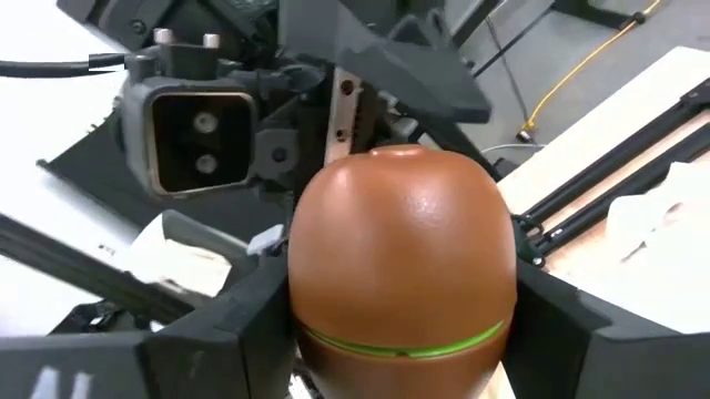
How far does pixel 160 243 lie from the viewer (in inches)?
64.09

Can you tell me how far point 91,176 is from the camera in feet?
8.53

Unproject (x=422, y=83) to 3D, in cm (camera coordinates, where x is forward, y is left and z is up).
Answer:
(8.3, -1.4, 2.7)

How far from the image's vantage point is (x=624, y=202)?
0.42 metres

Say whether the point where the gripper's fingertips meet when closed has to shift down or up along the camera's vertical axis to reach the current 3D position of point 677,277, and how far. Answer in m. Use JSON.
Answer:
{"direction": "down", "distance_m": 0.059}

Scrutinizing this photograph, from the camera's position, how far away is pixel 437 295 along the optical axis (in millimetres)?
63

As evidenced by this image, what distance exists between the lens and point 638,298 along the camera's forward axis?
36.5 centimetres

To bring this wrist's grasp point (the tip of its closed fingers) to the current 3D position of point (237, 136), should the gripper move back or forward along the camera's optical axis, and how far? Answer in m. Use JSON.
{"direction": "forward", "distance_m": 0.040}

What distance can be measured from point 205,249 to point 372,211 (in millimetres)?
1837

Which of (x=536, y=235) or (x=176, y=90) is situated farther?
(x=536, y=235)

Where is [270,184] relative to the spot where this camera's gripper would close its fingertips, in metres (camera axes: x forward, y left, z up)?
(0.054, 0.052, 0.025)

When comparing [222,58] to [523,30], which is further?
[523,30]

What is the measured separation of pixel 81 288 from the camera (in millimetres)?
441

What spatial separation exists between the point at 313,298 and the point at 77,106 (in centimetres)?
357.9

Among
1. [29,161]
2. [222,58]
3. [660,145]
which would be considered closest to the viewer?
[222,58]

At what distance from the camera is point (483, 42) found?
2.91m

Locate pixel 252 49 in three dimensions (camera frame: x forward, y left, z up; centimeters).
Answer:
(19.2, 5.9, 8.1)

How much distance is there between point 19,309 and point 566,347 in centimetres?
316.9

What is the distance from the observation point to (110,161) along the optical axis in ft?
8.84

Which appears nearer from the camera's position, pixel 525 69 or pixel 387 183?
pixel 387 183

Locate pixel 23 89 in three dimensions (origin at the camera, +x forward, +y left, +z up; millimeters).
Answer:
(2621, 2493, 811)

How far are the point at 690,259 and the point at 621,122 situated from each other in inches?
10.36

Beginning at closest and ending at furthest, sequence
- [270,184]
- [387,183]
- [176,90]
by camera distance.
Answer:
1. [387,183]
2. [176,90]
3. [270,184]

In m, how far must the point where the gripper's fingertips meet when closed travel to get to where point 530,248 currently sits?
0.45

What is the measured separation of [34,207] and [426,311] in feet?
11.42

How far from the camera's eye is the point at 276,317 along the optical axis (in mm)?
75
